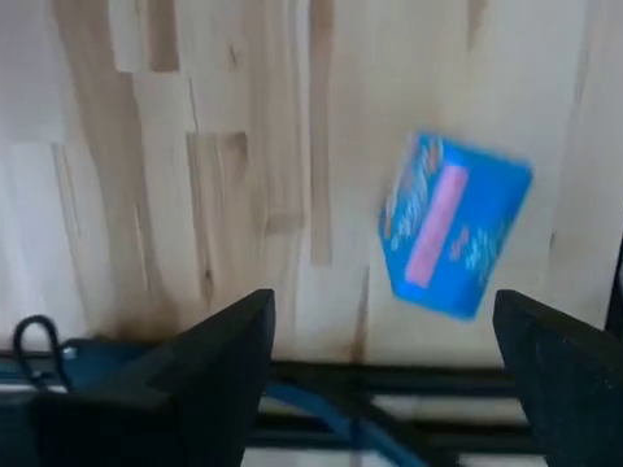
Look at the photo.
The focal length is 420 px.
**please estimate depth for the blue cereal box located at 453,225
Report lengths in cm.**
Its depth is about 17.4 cm.

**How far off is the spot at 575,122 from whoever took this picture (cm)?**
About 27.2 cm.

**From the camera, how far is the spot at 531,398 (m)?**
About 0.084 m from the camera.

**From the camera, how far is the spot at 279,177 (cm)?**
The spot at 279,177 sits about 30.6 cm away.

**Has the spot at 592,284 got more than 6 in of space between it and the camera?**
yes

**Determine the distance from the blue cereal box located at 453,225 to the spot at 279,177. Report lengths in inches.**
Straight line: 6.3 in.

